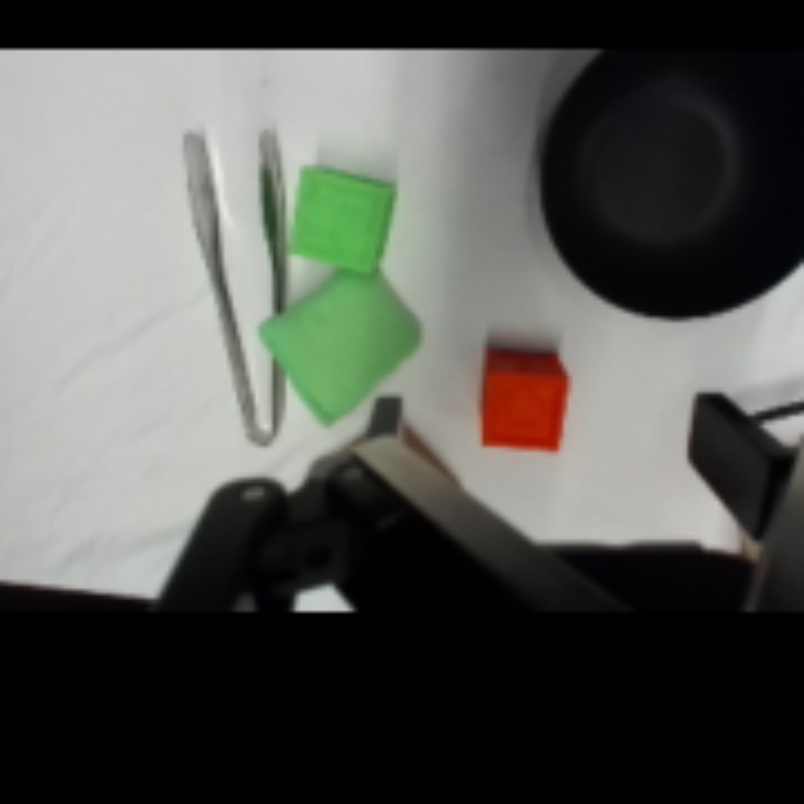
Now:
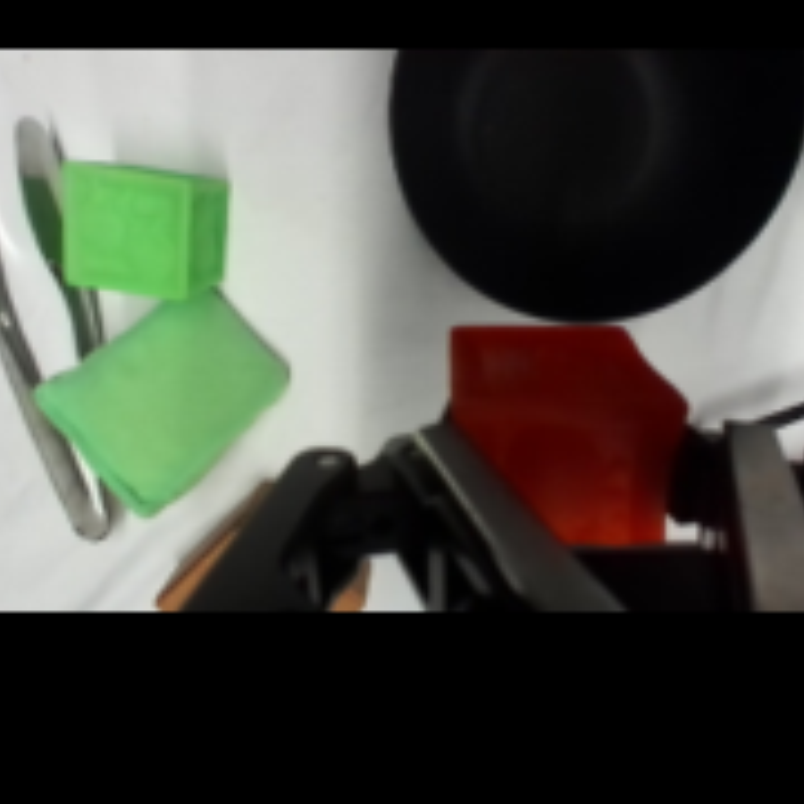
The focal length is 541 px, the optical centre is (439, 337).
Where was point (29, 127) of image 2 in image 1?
[266, 137]
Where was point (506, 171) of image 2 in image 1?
[608, 199]
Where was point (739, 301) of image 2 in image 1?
[776, 315]
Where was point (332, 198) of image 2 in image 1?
[473, 206]
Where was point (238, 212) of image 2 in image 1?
[401, 210]
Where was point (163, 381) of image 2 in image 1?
[341, 330]
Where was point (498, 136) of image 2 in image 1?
[605, 171]
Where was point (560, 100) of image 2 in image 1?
[656, 149]
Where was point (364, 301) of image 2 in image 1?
[485, 286]
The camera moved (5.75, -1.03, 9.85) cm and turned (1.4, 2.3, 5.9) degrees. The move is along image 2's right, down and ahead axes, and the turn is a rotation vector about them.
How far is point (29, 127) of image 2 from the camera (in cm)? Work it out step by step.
Same point in image 1: (266, 137)
Lens distortion: small
Corrected for the turn = (266, 137) rotated by (-1.4, -2.3, -5.9) degrees = (224, 169)
Shift in x = 224 − 29 = 195 px
Pixels from centre = 224 − 439 = -215 px
Depth = (focal length × move right − pixels from centre × move ahead) ÷ shift = (541 × 5.75 − (-215) × 9.85) ÷ 195 = (3110.75 − (-2117.75)) ÷ 195 = 5228.5 ÷ 195 = 26.8 cm
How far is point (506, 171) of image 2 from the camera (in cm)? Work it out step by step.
Same point in image 1: (608, 199)
Lens distortion: small
Corrected for the turn = (608, 199) rotated by (-1.4, -2.3, -5.9) degrees = (569, 199)
Shift in x = 569 − 506 = 63 px
Pixels from centre = 569 − 439 = 130 px
Depth = (focal length × move right − pixels from centre × move ahead) ÷ shift = (541 × 5.75 − 130 × 9.85) ÷ 63 = (3110.75 − 1280.5) ÷ 63 = 1830.25 ÷ 63 = 29.1 cm
